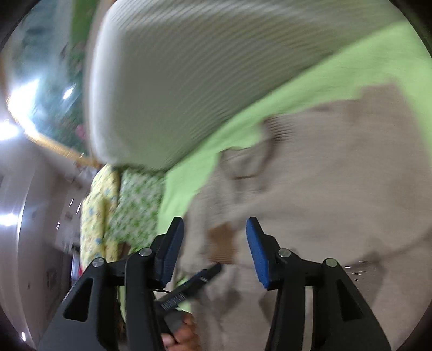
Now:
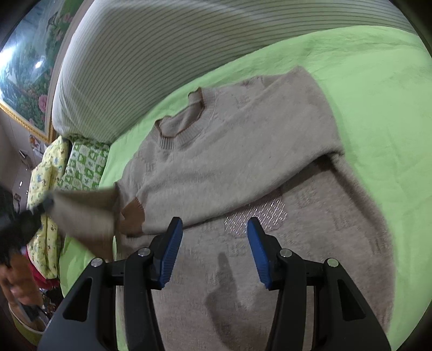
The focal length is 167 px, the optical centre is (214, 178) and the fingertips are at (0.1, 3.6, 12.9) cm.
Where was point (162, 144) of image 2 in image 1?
[233, 184]
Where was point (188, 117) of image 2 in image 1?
[261, 157]
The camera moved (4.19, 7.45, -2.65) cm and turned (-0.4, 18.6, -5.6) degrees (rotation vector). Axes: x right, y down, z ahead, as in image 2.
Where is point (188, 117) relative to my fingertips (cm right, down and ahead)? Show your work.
Match in image 1: (261, 157)
Lens distortion: too large to triangulate
Estimated depth: about 28.9 cm
Right of the camera: about -4.9 cm
Down from the camera: about -11.4 cm
Offset = (right, down, depth) - fingertips = (-4.9, -11.4, 28.9) - (0.1, 3.6, 12.9) = (-5.0, -15.0, 16.0) cm
Between the fingers? no
